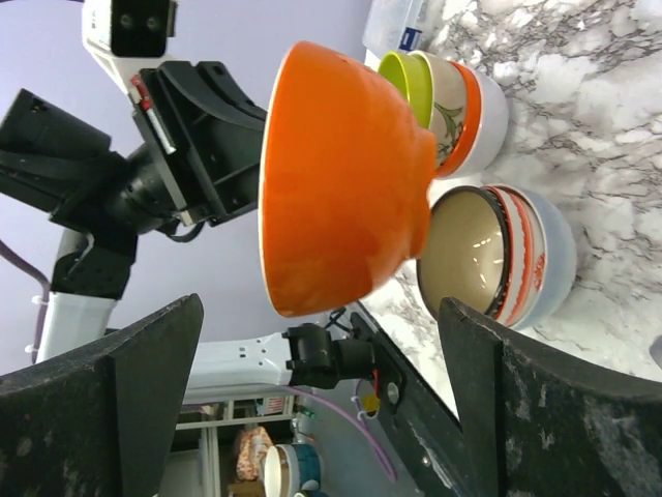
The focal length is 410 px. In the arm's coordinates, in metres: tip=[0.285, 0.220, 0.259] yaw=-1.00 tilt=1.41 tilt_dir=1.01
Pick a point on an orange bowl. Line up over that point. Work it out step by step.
Orange bowl: pixel (348, 170)
Going straight down, the gripper lands at: (318, 304)
Error right in the image ≈ 0.029 m
Error up in the image ≈ 0.041 m
Image right, in the arm's axes = (cos(yaw), sin(yaw)) = (cos(-1.00), sin(-1.00)) = (0.540, -0.841)
Image up, in the arm's axes = (-sin(yaw), cos(yaw)) = (0.841, 0.540)
Move = error right · image right + error up · image up = 0.029 · (0.540, -0.841) + 0.041 · (0.841, 0.540) = (0.050, -0.002) m
Goal = tip + move = (0.285, 0.220) + (0.050, -0.002) = (0.335, 0.218) m
Length of the move = √(0.050² + (-0.002)²) = 0.050 m
Lined up already (within 0.02 m)? 0.050 ≥ 0.02, so no
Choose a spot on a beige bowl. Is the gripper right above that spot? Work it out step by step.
Beige bowl: pixel (449, 88)
Going straight down, the gripper lands at: (318, 304)
Error right in the image ≈ -0.105 m (as if seen from straight overhead; perspective puts the point's pixel right of the landing spot)
Error up in the image ≈ 0.198 m
Image right, in the arm's axes = (cos(yaw), sin(yaw)) = (cos(-1.00), sin(-1.00)) = (0.540, -0.841)
Image up, in the arm's axes = (-sin(yaw), cos(yaw)) = (0.841, 0.540)
Move = error right · image right + error up · image up = -0.105 · (0.540, -0.841) + 0.198 · (0.841, 0.540) = (0.110, 0.195) m
Goal = tip + move = (0.285, 0.220) + (0.110, 0.195) = (0.395, 0.415) m
Length of the move = √(0.110² + 0.195²) = 0.224 m
Lined up (within 0.02 m)? 0.224 ≥ 0.02, so no
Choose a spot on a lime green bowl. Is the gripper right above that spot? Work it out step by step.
Lime green bowl: pixel (408, 72)
Going straight down, the gripper lands at: (318, 304)
Error right in the image ≈ -0.110 m (as if seen from straight overhead; perspective puts the point's pixel right of the landing spot)
Error up in the image ≈ 0.208 m
Image right, in the arm's axes = (cos(yaw), sin(yaw)) = (cos(-1.00), sin(-1.00)) = (0.540, -0.841)
Image up, in the arm's axes = (-sin(yaw), cos(yaw)) = (0.841, 0.540)
Move = error right · image right + error up · image up = -0.110 · (0.540, -0.841) + 0.208 · (0.841, 0.540) = (0.116, 0.205) m
Goal = tip + move = (0.285, 0.220) + (0.116, 0.205) = (0.401, 0.425) m
Length of the move = √(0.116² + 0.205²) = 0.236 m
Lined up (within 0.02 m)? 0.236 ≥ 0.02, so no
